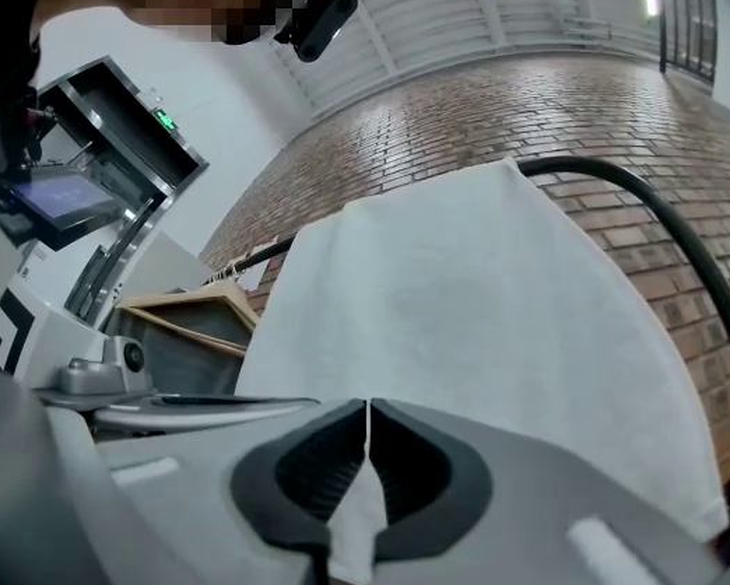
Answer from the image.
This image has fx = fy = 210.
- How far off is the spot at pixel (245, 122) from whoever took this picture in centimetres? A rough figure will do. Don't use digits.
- Two hundred thirty-three centimetres.
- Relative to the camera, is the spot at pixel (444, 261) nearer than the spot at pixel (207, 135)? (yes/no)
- Yes.
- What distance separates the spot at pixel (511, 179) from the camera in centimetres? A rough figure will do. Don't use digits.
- Twenty centimetres.
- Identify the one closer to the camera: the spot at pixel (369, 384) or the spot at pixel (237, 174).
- The spot at pixel (369, 384).
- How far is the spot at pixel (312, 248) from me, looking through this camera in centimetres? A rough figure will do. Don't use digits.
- Thirty-one centimetres.
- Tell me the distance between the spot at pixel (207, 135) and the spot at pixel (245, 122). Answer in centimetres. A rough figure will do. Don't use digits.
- Seventy-two centimetres.
